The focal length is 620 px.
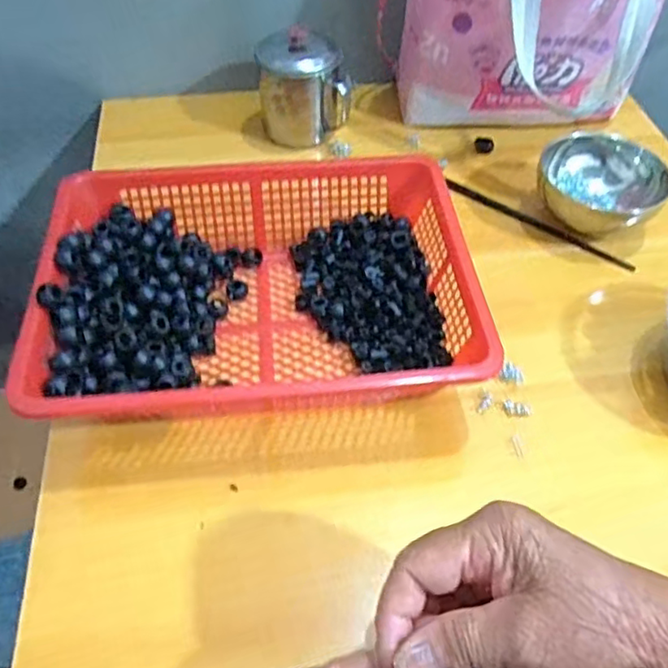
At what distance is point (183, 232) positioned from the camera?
20.43 inches

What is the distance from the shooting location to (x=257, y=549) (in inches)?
15.04

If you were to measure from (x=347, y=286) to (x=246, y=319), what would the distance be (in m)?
0.085

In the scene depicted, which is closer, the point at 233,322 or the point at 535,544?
the point at 535,544

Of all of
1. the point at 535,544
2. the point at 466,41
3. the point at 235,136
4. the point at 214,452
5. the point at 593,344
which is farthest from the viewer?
the point at 235,136

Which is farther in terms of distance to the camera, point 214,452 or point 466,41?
point 466,41

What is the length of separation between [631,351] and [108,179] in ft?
1.422

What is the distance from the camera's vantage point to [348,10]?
0.642m

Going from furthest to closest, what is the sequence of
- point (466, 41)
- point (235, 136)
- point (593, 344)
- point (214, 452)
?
point (235, 136)
point (466, 41)
point (593, 344)
point (214, 452)

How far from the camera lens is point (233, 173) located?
502mm

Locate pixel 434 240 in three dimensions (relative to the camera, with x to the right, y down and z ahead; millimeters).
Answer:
(78, -73, 483)

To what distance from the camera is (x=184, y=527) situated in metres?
0.387

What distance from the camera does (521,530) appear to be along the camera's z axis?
10.19 inches

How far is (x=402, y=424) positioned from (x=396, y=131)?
360 mm

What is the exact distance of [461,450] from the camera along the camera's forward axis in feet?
1.392

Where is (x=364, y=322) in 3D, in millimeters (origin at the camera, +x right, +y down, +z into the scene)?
(23, -9, 472)

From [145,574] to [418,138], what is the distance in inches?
19.25

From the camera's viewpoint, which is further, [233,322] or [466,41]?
[466,41]

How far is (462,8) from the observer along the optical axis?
1.820ft

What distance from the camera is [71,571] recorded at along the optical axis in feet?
1.206

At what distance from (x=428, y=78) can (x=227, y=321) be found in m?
0.328

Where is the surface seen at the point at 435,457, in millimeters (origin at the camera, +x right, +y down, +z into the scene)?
(69, 84, 422)

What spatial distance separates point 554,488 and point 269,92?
1.448ft
